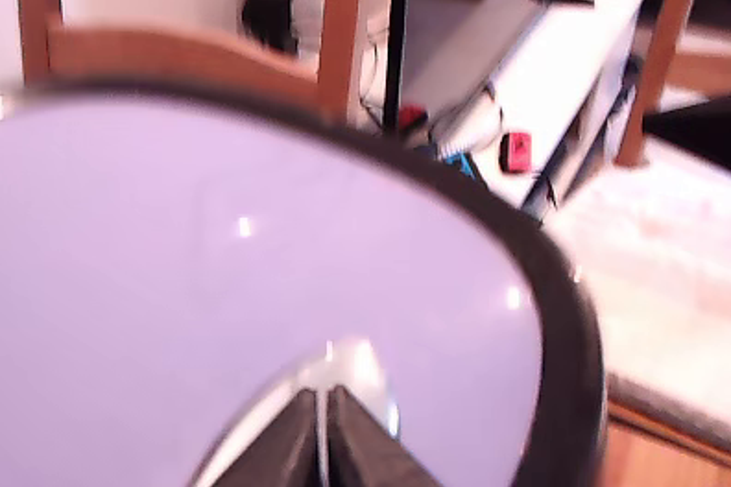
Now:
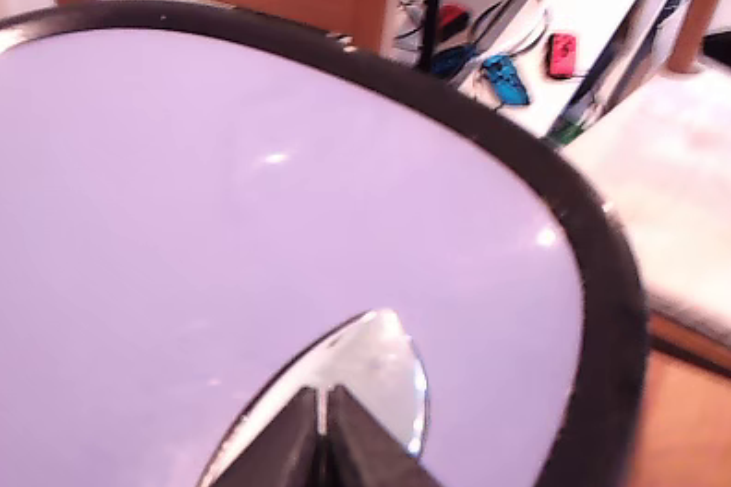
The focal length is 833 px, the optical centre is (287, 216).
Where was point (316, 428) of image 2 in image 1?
on the gripper
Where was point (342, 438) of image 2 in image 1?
on the gripper
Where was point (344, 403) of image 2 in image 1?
on the gripper
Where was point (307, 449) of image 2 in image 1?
on the gripper
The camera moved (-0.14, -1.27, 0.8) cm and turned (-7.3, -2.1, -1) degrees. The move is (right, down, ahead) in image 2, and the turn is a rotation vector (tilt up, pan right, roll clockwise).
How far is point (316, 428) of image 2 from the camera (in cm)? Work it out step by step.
Match in image 1: it moves with the camera, so can't triangulate
Depth by eye ≈ 11.6 cm
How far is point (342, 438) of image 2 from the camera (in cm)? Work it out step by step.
Match in image 1: it moves with the camera, so can't triangulate
Depth by eye ≈ 11.1 cm
